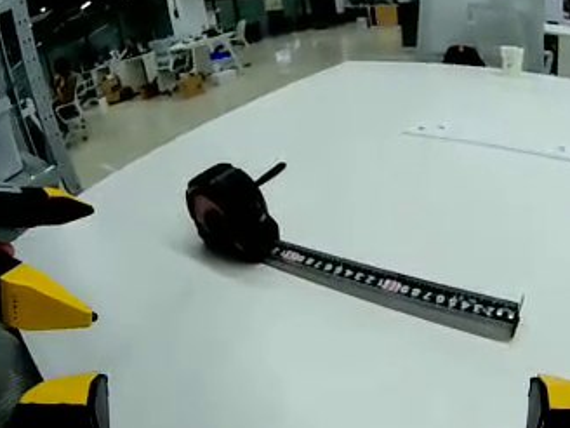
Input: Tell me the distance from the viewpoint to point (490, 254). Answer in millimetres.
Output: 288 millimeters
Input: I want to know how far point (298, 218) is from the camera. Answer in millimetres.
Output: 401 millimeters
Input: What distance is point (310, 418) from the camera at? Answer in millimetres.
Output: 205 millimeters
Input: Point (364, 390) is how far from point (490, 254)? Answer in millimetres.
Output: 170 millimeters
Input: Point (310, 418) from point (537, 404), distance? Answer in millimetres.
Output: 157 millimeters
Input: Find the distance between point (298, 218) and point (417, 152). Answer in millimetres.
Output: 209 millimeters
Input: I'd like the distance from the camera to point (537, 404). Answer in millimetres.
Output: 77 millimeters
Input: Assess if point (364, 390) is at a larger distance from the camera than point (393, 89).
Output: No
